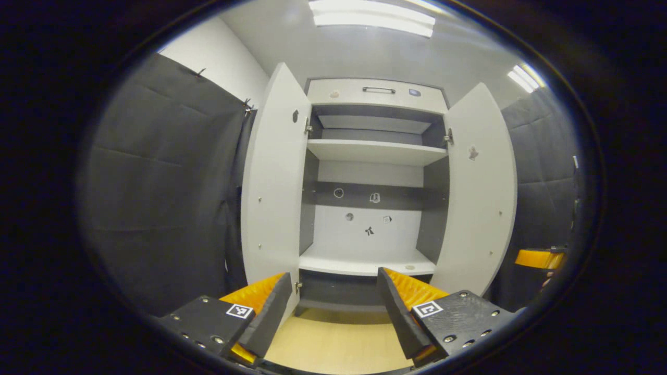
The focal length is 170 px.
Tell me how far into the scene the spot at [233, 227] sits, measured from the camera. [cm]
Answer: 73.8 cm
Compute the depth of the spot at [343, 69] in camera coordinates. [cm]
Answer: 94.4 cm
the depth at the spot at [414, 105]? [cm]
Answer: 29.1 cm
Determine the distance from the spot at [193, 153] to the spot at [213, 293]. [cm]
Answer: 85.8 cm
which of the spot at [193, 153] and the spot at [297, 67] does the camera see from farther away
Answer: the spot at [297, 67]
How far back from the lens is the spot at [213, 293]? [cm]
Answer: 56.3 cm
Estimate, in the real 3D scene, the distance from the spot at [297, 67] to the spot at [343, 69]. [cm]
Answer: 39.2 cm
